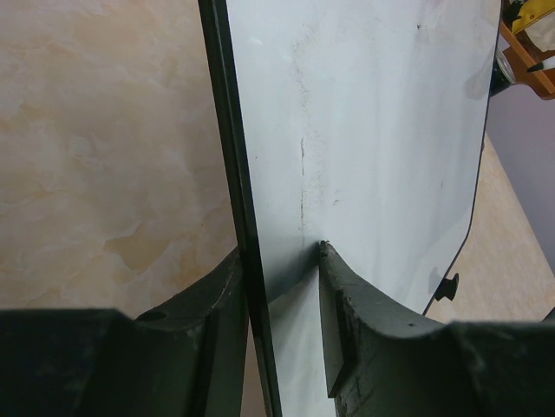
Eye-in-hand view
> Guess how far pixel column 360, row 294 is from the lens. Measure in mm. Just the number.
88
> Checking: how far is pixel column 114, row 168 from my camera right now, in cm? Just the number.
23.3
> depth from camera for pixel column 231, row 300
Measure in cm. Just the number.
9.0
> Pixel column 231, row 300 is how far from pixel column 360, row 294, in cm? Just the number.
3.4
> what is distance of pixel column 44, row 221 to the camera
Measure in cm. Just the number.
19.8
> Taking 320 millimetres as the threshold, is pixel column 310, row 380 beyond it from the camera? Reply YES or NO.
NO.
